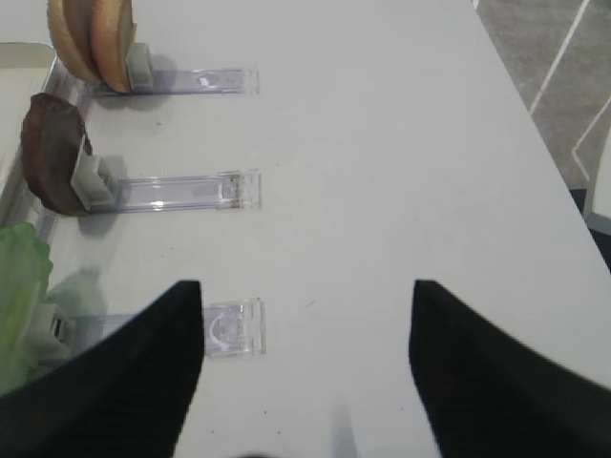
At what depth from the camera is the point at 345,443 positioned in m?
0.291

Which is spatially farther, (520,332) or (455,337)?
(520,332)

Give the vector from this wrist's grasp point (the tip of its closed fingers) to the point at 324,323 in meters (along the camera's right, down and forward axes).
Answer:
(0.012, 0.053, 0.212)

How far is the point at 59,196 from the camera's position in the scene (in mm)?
337

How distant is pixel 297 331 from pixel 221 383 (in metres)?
0.061

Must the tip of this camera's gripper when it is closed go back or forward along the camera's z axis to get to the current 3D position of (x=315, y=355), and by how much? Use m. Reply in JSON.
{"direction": "forward", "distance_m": 0.199}

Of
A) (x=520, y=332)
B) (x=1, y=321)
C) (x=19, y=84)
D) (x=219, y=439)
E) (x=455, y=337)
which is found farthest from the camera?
(x=19, y=84)

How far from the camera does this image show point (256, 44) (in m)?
0.529

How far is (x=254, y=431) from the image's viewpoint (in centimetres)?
29.3

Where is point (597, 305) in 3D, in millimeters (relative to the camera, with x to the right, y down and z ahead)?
(214, 68, 348)

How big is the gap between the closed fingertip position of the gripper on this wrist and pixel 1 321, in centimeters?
22.2

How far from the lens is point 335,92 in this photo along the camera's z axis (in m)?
0.484

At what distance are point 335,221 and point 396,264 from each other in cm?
6.1

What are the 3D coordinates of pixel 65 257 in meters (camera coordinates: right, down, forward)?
(-0.187, 0.033, 0.363)

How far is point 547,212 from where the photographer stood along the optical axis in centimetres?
39.9

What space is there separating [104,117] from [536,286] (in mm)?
411

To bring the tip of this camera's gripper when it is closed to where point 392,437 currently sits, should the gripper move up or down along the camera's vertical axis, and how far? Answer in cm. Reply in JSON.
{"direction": "down", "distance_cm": 11.4}

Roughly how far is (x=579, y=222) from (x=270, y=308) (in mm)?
268

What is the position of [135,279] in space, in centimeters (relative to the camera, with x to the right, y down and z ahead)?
(-13.0, 4.9, 35.3)

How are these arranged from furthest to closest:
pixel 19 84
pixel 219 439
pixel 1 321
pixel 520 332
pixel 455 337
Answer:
pixel 19 84 > pixel 520 332 > pixel 219 439 > pixel 1 321 > pixel 455 337

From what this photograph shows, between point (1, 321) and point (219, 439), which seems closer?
point (1, 321)

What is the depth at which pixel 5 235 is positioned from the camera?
0.276m

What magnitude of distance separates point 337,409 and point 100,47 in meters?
0.350

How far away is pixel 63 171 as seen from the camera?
344mm

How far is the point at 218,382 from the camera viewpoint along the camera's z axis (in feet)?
1.016

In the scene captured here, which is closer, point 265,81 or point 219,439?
point 219,439

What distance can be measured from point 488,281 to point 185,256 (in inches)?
9.23
